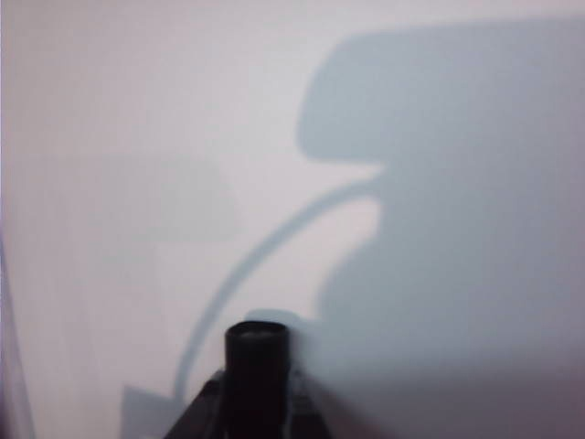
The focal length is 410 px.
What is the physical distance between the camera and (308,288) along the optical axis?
0.088 meters

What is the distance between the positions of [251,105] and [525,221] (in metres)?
0.059

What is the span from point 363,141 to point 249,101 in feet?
0.089

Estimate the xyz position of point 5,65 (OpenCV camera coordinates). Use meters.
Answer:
(-0.082, -0.043, 0.116)

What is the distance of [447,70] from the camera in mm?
77

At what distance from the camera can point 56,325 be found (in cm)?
11.3

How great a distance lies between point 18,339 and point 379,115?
0.381 ft

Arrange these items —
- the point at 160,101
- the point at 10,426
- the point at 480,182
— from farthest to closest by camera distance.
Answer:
the point at 10,426 > the point at 160,101 > the point at 480,182

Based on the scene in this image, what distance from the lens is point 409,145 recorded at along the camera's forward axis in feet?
0.263

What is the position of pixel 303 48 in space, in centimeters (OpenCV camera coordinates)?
(0.1, -3.5, 8.6)

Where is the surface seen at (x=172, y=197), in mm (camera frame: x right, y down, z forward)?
(-30, -5, 99)

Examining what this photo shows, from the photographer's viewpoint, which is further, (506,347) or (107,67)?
(107,67)

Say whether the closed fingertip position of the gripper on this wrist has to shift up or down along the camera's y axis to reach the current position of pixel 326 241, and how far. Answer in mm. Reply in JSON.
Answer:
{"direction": "up", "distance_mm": 32}

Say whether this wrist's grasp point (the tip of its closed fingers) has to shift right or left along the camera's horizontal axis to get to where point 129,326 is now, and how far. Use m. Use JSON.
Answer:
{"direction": "left", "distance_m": 0.033}

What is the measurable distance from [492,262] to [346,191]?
30 millimetres

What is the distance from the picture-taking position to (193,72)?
96mm

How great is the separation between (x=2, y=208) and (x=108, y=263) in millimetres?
40

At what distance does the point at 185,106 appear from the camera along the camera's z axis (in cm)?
9.7

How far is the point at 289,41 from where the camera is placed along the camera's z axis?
8.7 cm

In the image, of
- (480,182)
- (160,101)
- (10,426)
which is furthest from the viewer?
(10,426)

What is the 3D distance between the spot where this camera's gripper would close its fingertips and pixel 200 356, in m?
0.015

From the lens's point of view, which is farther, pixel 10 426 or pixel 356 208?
pixel 10 426

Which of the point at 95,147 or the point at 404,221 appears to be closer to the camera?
the point at 404,221

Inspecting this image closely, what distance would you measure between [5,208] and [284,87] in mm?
89

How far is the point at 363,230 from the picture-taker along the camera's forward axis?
0.274 feet

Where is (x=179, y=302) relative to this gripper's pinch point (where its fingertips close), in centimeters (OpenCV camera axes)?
(-1.9, -1.7, 0.4)

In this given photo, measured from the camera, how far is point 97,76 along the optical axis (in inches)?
4.13
